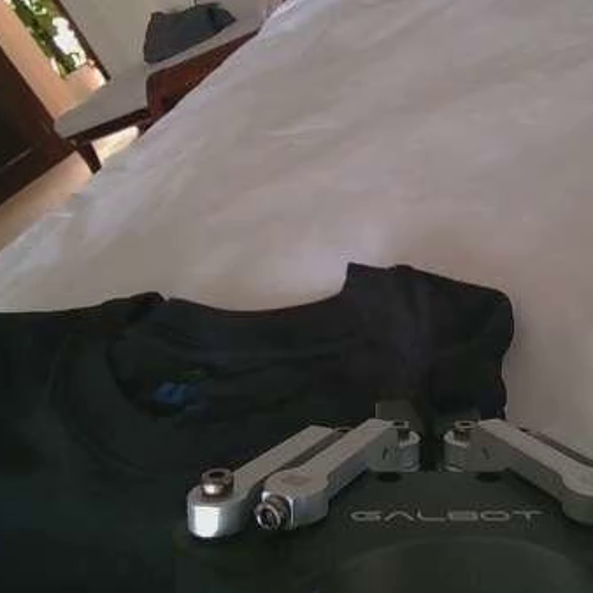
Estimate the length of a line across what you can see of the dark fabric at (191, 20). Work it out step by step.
Physical size ≈ 45.4 cm
Endpoints: (144, 42), (222, 7)
Apparent size = √((222 − 144)² + (42 − 7)²) = 85 px
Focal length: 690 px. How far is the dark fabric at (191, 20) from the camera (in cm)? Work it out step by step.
Depth = focal length × physical size ÷ apparent size = 690 × 45.4 ÷ 85 = 368.5 cm
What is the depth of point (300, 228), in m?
0.394
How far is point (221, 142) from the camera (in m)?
0.603
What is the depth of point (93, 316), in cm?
35.1
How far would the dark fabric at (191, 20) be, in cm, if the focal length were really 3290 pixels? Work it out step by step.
Depth = focal length × physical size ÷ apparent size = 3290 × 45.4 ÷ 85 = 1757.2 cm
